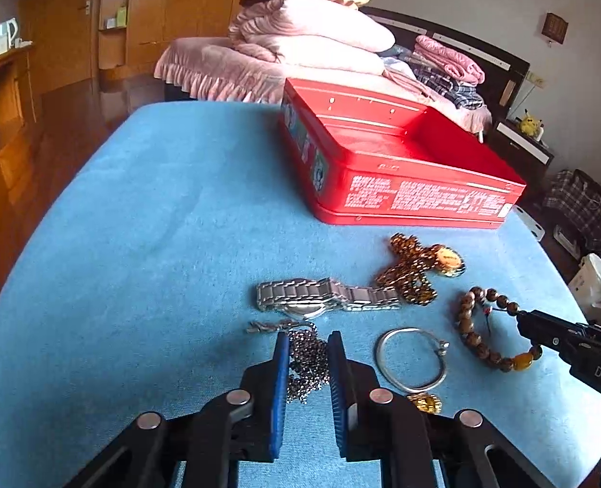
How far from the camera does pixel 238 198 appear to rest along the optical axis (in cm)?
24.7

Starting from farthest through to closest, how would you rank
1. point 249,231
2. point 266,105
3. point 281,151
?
point 266,105, point 281,151, point 249,231

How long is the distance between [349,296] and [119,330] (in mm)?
145

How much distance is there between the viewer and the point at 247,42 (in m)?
1.082

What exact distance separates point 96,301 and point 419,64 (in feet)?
6.673

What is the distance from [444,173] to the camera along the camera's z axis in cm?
22.4

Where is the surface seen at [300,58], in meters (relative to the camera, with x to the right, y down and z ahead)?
(-0.006, -0.737, 1.002)

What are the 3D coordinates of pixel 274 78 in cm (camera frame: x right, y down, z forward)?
(-9.4, -59.2, 92.9)

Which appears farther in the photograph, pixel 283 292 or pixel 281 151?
pixel 281 151

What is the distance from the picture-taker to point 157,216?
0.214 meters

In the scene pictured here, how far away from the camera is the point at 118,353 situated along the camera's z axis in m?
0.132

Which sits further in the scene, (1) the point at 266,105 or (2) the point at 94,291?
(1) the point at 266,105

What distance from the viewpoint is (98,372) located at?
0.120 metres

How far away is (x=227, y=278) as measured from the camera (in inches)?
7.27

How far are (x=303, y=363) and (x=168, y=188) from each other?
0.656ft

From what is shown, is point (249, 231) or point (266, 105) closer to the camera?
point (249, 231)

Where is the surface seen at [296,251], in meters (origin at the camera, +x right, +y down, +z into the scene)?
(-0.003, 0.005, 0.213)

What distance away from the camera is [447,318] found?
19.0cm

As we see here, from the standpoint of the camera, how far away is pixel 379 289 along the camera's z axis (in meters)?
0.196

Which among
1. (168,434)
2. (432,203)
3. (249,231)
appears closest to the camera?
(168,434)

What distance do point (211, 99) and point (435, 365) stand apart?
142.3 centimetres

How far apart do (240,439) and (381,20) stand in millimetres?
3427

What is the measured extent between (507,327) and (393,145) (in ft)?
1.006
